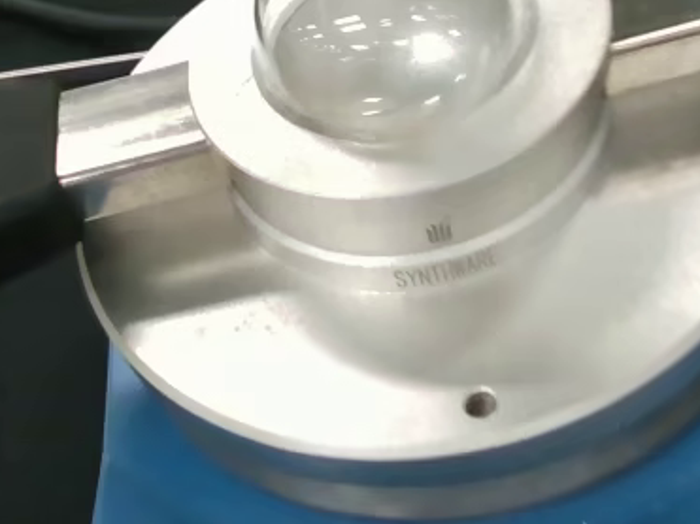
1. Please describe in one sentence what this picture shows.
The picture shows a close-up of a round, silver-coloured metal apparatus with a raised ring holding a rounded, clear glass piece, above a blue surface.
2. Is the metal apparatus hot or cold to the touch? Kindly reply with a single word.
Unknown
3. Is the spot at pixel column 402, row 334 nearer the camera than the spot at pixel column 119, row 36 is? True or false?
true
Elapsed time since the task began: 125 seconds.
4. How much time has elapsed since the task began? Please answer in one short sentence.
125 seconds have elapsed since the task began.
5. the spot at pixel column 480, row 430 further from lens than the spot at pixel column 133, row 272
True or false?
false
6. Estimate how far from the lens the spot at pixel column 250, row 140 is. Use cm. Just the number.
21.0
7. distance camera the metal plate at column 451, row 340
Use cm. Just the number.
21.3
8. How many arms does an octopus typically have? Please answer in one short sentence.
An octopus typically has eight arms.
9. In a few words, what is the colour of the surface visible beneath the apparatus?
Blue, at the bottom.
